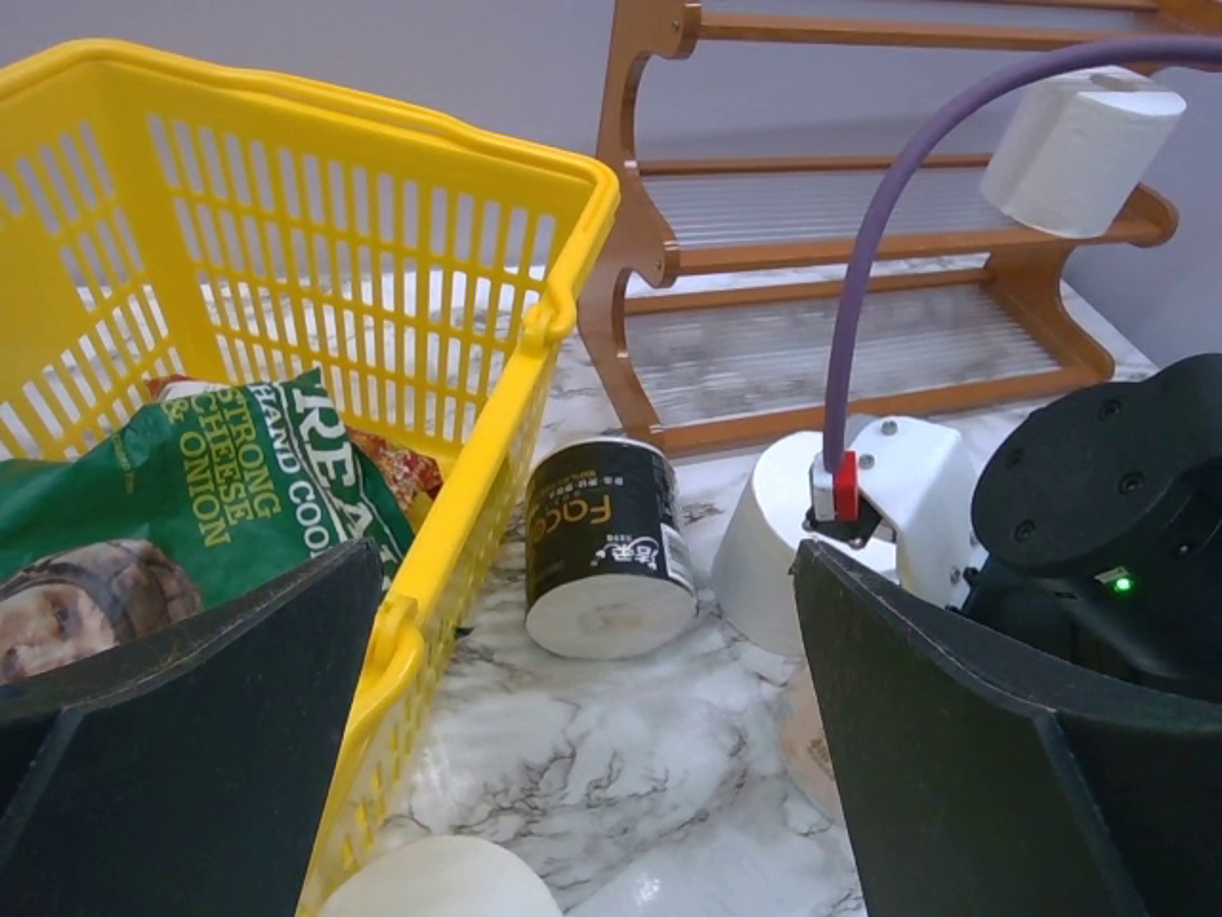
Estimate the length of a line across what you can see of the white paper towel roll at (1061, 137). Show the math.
Actual span ≈ 11.0 cm
Opposite edges: (1016, 113), (1139, 180)
Span in the image = √((1139 − 1016)² + (180 − 113)²) = 140 px
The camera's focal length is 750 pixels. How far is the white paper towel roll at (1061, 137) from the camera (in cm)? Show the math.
Depth = focal length × actual span / span in the image = 750 × 11.0 / 140 = 58.9 cm
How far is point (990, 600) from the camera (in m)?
0.267
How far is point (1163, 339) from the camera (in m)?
0.826
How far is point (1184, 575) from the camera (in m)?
0.178
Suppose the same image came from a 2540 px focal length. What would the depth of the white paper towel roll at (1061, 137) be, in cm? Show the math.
Depth = focal length × actual span / span in the image = 2540 × 11.0 / 140 = 199.6 cm
